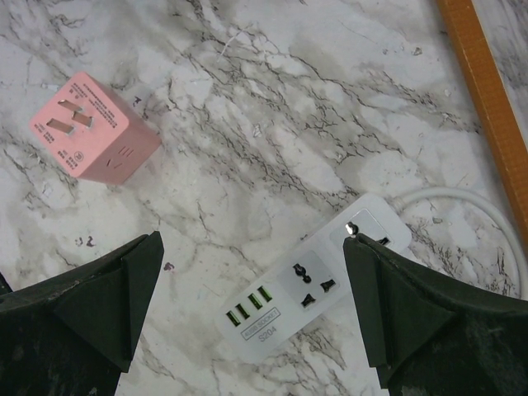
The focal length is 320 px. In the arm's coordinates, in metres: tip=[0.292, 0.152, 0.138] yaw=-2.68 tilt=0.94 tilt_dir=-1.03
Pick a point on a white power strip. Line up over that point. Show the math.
White power strip: pixel (257, 319)
Going straight down, the gripper lands at: (278, 232)
Gap right in the picture ≈ -0.014 m
Gap up in the picture ≈ -0.064 m
Picture right, in the arm's axes = (cos(yaw), sin(yaw)) = (cos(-2.68), sin(-2.68)) = (-0.895, -0.445)
Picture up, in the arm's axes = (-sin(yaw), cos(yaw)) = (0.445, -0.895)
Move = gap right × picture right + gap up × picture up = -0.014 × (-0.895, -0.445) + (-0.064) × (0.445, -0.895) = (-0.016, 0.064) m
New position = tip + move = (0.292, 0.152) + (-0.016, 0.064) = (0.276, 0.216) m
Length of the move = √((-0.016)² + 0.064²) = 0.066 m
Lined up before the move (within 0.02 m)? 0.066 ≥ 0.02, so no
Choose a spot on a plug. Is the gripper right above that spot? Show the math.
Plug: pixel (96, 136)
Going straight down, the gripper lands at: (278, 232)
Gap right in the picture ≈ -0.126 m
Gap up in the picture ≈ 0.073 m
Picture right, in the arm's axes = (cos(yaw), sin(yaw)) = (cos(-2.68), sin(-2.68)) = (-0.895, -0.445)
Picture up, in the arm's axes = (-sin(yaw), cos(yaw)) = (0.445, -0.895)
Move = gap right × picture right + gap up × picture up = -0.126 × (-0.895, -0.445) + 0.073 × (0.445, -0.895) = (0.145, -0.009) m
New position = tip + move = (0.292, 0.152) + (0.145, -0.009) = (0.437, 0.143) m
Length of the move = √(0.145² + (-0.009)²) = 0.145 m
Lined up (within 0.02 m)? 0.145 ≥ 0.02, so no
